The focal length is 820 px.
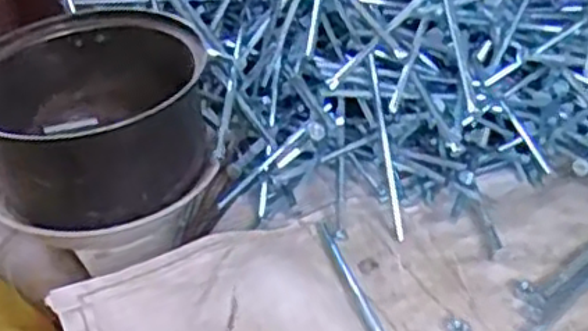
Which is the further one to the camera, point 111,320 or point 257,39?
point 257,39

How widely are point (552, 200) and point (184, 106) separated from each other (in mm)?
293

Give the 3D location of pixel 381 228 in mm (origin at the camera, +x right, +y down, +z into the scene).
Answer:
(63, 46, 620)

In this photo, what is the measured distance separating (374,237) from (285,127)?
10.6cm

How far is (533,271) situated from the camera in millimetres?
589

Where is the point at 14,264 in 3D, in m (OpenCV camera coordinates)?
(-0.227, 0.081, 0.657)

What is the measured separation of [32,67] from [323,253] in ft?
0.826

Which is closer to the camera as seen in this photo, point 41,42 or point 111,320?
point 111,320

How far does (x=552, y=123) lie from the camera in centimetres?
61.4

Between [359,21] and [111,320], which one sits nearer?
[111,320]

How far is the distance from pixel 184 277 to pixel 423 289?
16.3 centimetres

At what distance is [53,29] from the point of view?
0.593 m

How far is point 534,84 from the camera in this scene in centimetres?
60.9

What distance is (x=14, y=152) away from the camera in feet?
1.579

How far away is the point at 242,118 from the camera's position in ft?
2.055

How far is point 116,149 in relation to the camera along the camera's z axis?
1.610 feet

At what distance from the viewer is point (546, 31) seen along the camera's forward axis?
0.601 m

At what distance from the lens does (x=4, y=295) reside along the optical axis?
623 millimetres

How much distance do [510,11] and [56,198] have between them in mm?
340

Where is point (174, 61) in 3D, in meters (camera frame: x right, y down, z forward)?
(-0.088, -0.076, 0.599)
